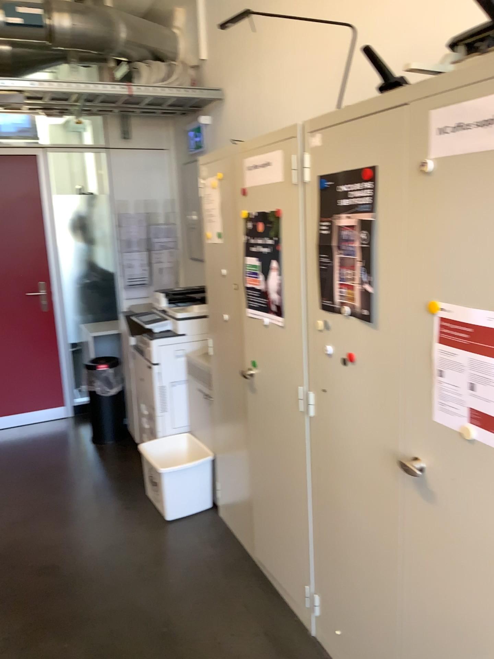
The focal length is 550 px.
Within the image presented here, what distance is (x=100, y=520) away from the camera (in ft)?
9.80

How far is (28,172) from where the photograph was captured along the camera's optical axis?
4184mm

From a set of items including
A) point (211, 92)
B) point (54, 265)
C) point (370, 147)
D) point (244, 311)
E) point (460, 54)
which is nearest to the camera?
point (460, 54)

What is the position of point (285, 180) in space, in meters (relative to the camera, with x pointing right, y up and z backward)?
(0.14, 0.50, -1.92)

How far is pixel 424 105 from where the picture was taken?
4.17 ft

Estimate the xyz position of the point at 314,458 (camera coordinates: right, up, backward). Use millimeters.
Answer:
(246, -492, -1988)

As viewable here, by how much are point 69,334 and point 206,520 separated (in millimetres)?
2206

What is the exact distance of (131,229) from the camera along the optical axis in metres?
4.53

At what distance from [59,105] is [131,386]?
1.95 metres

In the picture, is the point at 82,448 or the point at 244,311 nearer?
the point at 244,311

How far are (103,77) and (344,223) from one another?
263cm

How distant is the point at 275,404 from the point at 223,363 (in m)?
0.60

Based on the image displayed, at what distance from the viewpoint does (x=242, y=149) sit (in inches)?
87.8

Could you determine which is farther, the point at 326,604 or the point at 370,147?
the point at 326,604

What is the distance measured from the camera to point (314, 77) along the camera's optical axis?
262 cm

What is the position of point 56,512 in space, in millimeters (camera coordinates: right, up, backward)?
(-1062, -1066, -3082)

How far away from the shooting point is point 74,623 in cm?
223

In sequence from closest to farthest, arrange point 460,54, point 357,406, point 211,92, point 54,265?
point 460,54
point 357,406
point 211,92
point 54,265

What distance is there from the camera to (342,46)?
2400mm

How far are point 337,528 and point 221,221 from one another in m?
1.43

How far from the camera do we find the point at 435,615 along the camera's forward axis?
145cm

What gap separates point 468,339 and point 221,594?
1.71 m
